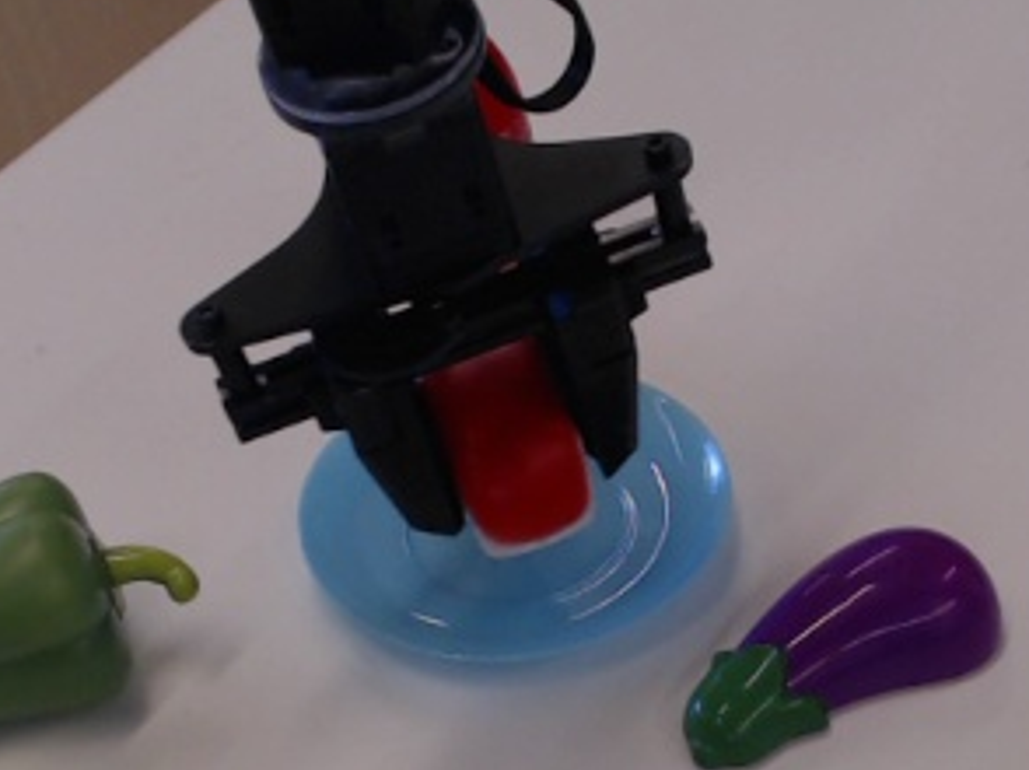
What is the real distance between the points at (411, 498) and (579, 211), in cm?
7.1
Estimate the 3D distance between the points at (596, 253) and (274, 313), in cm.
6.4
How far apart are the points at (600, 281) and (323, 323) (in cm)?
5.4
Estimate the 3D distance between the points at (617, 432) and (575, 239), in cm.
4.6
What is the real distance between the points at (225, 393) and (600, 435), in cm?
7.8
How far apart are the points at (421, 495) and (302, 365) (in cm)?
3.7
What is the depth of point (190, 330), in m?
0.403
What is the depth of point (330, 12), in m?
0.353
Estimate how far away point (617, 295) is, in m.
0.417
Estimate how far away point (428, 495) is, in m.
0.440
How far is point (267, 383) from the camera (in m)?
0.418
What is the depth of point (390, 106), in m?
0.362
